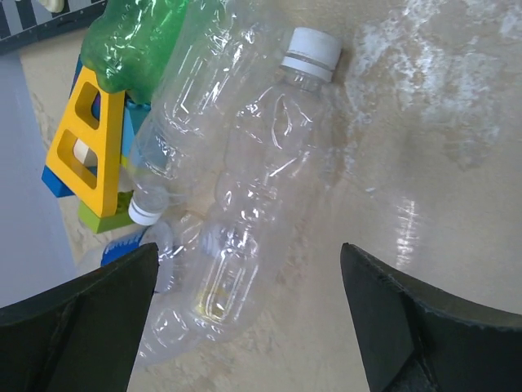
**When the chessboard near (28, 24) is dragged toward the photo's centre, which side of it trails, left or right?**
left

**Of the green bottle near (127, 45) and the white bottle cap near (311, 44), how many sit further right in the photo than the white bottle cap near (311, 44): none or one?**
none

**If the white bottle cap near (311, 44) were pushed straight toward the green bottle near (127, 45), which way would it move from the camera's view, left or right?**
left

